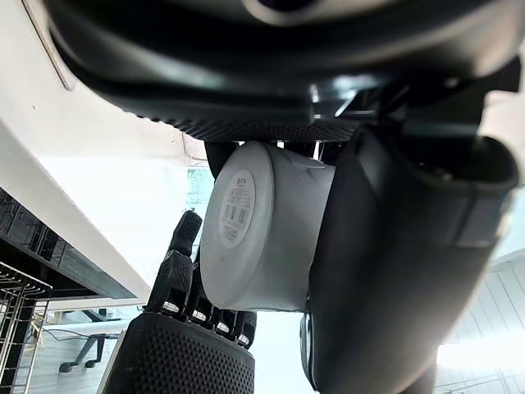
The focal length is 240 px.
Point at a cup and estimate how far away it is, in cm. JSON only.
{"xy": [262, 237], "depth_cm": 7.7}
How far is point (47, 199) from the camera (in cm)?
18.5
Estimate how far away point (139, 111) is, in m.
0.063
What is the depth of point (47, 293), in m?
0.548
